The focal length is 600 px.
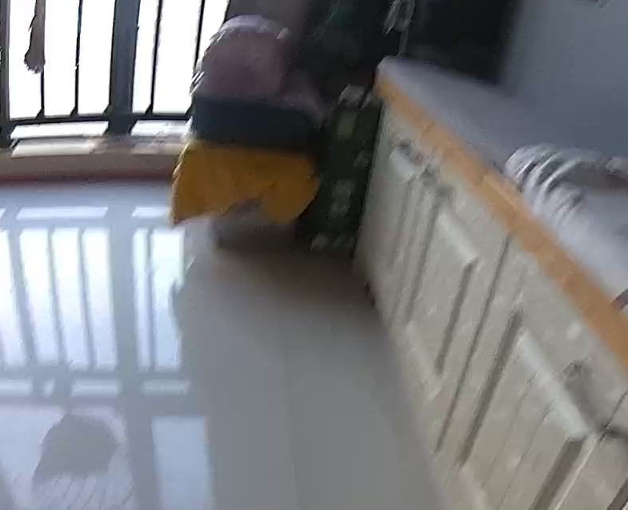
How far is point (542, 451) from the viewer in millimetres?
574

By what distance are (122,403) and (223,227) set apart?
0.633m

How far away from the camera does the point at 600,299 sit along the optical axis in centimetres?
45.0

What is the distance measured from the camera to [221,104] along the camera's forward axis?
139.9cm

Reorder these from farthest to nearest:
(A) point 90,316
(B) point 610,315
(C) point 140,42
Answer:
(C) point 140,42
(A) point 90,316
(B) point 610,315

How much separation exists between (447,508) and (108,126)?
1743mm

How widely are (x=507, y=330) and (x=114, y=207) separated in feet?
4.571

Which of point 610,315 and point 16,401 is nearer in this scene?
point 610,315

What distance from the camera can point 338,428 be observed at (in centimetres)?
101.2

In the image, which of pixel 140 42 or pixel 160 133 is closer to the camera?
pixel 140 42

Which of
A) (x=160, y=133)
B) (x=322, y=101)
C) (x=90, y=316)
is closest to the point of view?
(x=90, y=316)

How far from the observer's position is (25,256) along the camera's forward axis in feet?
4.799

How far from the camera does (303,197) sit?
148.6cm

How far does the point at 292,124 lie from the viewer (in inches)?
56.50

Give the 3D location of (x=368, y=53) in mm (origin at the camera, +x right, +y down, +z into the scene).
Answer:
(145, -599, 1681)

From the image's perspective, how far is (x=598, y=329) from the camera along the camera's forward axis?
46.1 centimetres

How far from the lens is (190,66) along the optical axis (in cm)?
197.2

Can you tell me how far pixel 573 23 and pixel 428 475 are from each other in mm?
831

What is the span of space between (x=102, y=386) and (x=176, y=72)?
1273 millimetres

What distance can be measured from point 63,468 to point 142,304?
0.505 meters

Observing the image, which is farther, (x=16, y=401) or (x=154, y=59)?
(x=154, y=59)

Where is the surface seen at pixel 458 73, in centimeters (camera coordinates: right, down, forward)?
(31.7, -43.0, 130.6)

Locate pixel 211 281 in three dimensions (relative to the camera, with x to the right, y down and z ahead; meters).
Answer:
(-0.245, 0.059, 1.424)
